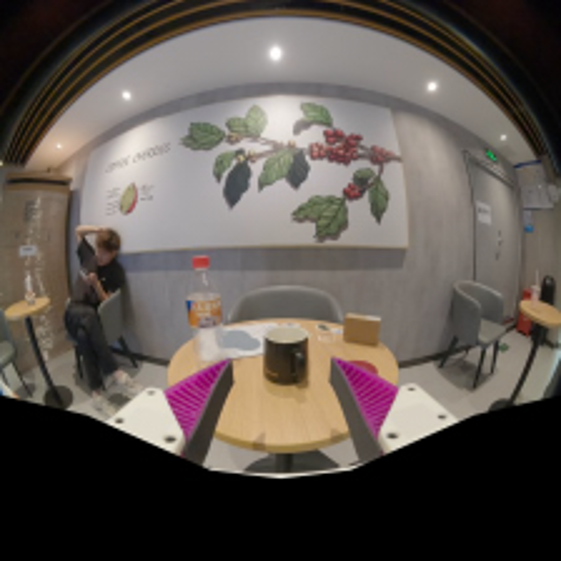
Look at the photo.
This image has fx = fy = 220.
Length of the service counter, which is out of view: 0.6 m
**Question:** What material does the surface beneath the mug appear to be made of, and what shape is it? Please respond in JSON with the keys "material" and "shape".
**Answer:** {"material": "wood", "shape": "round"}

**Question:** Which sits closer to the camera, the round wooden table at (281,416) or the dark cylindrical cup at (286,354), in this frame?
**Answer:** round wooden table

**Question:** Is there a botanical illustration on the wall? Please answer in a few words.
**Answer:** Yes, there is.

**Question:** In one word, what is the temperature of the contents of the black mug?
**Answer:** Unknown

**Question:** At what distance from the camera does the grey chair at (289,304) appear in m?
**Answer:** 1.36

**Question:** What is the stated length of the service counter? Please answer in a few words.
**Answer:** 0.6 m

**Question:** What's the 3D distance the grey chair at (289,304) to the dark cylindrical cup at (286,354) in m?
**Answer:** 0.98

